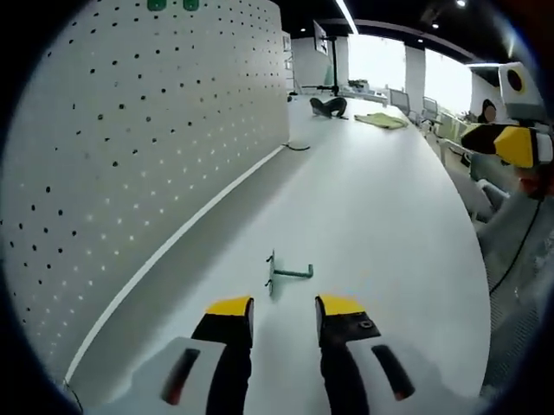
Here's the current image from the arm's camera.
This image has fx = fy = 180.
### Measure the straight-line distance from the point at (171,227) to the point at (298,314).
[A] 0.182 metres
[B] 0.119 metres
A

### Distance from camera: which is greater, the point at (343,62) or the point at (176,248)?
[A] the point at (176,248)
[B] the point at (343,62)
B

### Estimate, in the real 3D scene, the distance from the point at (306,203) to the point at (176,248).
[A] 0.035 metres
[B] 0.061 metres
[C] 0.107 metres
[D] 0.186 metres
D

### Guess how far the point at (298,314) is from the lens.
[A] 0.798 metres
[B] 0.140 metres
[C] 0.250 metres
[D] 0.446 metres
B

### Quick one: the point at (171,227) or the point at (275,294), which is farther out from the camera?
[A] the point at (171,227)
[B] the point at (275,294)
A

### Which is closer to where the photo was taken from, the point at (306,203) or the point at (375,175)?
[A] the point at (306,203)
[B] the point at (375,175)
A

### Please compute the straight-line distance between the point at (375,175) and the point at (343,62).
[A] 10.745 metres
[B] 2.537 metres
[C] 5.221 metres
C

